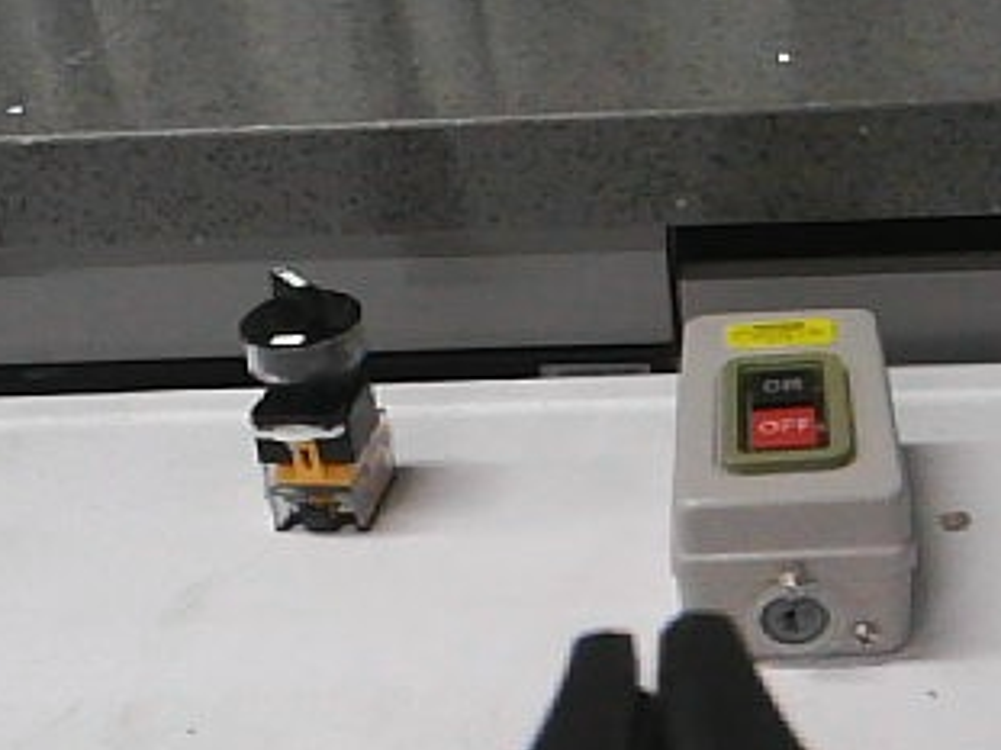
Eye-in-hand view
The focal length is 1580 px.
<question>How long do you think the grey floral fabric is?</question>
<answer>Not in the image.</answer>
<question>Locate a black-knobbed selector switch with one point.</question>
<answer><317, 413></answer>
